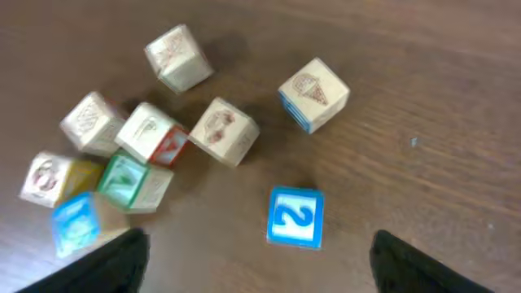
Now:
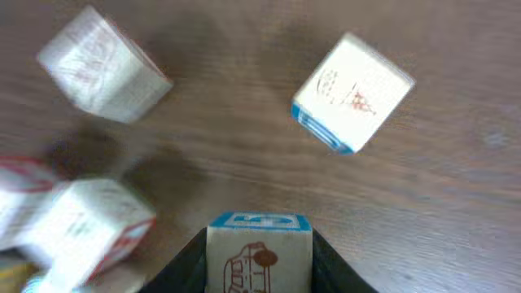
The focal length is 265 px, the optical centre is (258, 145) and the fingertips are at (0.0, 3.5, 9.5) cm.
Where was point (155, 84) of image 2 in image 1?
[202, 68]
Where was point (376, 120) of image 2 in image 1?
[325, 107]
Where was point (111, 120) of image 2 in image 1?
[170, 88]
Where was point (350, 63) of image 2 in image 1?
[315, 72]
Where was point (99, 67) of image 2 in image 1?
[173, 51]
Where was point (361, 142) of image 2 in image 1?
[316, 120]
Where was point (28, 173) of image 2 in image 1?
[119, 109]
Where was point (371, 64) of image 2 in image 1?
[326, 74]
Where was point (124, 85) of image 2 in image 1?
[183, 63]
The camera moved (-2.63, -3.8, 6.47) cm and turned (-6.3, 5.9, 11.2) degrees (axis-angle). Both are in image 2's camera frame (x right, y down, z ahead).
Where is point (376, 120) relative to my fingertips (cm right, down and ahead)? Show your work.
Match in image 1: (325, 107)
Lens distortion: small
Corrected for the turn = (325, 107) rotated by (6.3, -5.9, -11.2) degrees = (287, 68)
Shift in x = 287 − 376 = -89 px
Pixels from centre = 287 − 258 = 29 px
Depth = (focal length × move right − pixels from centre × move ahead) ÷ shift = (265 × (-2.63) − 29 × 6.47) ÷ (-89) = (-696.95 − 187.63) ÷ (-89) = -884.58 ÷ (-89) = 9.9 cm
Right of the camera = (x − centre x) × depth ÷ focal length = (376 − 258) × 9.9 ÷ 265 = 4.4 cm
Down from the camera = (y − centre y) × depth ÷ focal length = (120 − 145) × 9.9 ÷ 265 = -0.9 cm
From the fingertips = (right, down, depth) − fingertips = (4.4, -0.9, 9.9) − (0.0, 3.5, 9.5) = (4.4, -4.4, 0.4) cm
Between the fingers? no
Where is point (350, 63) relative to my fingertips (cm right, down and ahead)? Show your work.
Match in image 1: (315, 72)
Lens distortion: small
Corrected for the turn = (315, 72) rotated by (6.3, -5.9, -11.2) degrees = (270, 34)
Shift in x = 270 − 350 = -80 px
Pixels from centre = 270 − 258 = 12 px
Depth = (focal length × move right − pixels from centre × move ahead) ÷ shift = (265 × (-2.63) − 12 × 6.47) ÷ (-80) = (-696.95 − 77.64) ÷ (-80) = -774.59 ÷ (-80) = 9.7 cm
Right of the camera = (x − centre x) × depth ÷ focal length = (350 − 258) × 9.7 ÷ 265 = 3.4 cm
Down from the camera = (y − centre y) × depth ÷ focal length = (63 − 145) × 9.7 ÷ 265 = -3.0 cm
From the fingertips = (right, down, depth) − fingertips = (3.4, -3.0, 9.7) − (0.0, 3.5, 9.5) = (3.4, -6.5, 0.2) cm
Between the fingers? no
